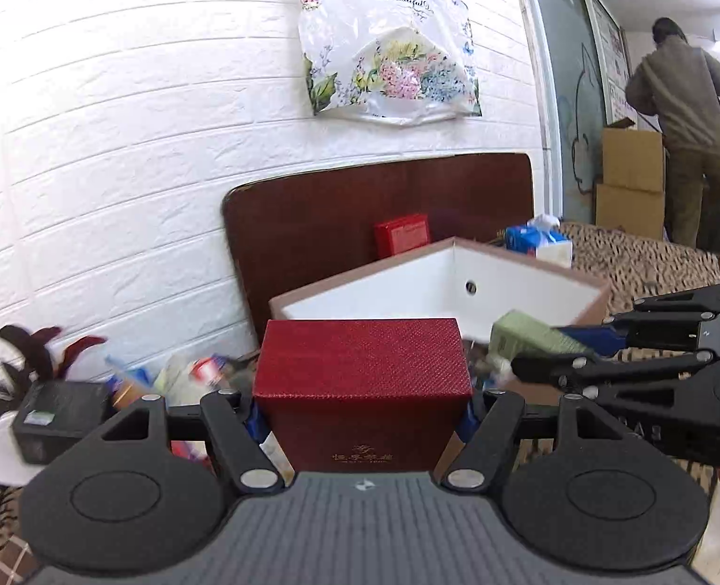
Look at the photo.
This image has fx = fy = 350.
Please tell me the depth of the spot at pixel column 347, row 190 as seen from the camera. Measure in meters. 0.550 meters
Is it the spot at pixel column 131, row 232 or the spot at pixel column 259, row 243 that's farther from the camera? the spot at pixel column 259, row 243
What distance is the spot at pixel column 652, row 401 from the camera at in meters? 0.093 meters
